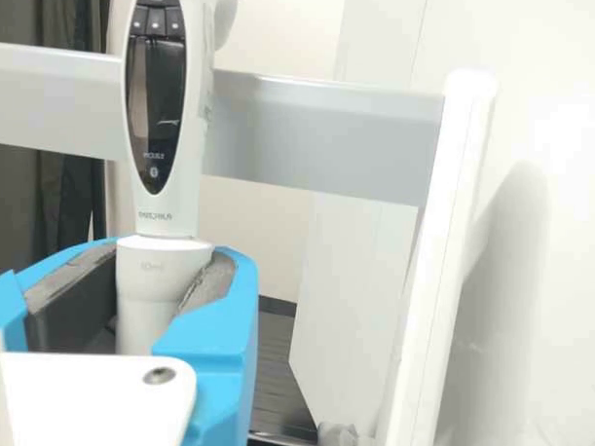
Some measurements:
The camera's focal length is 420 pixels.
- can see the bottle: no
- the surface at 238,202 camera distance: 110.0 cm
- the surface at 564,162 depth from viewpoint: 18.9 cm
- nearest to cam (the surface at 208,235|the pipette): the pipette
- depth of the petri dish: petri dish not visible
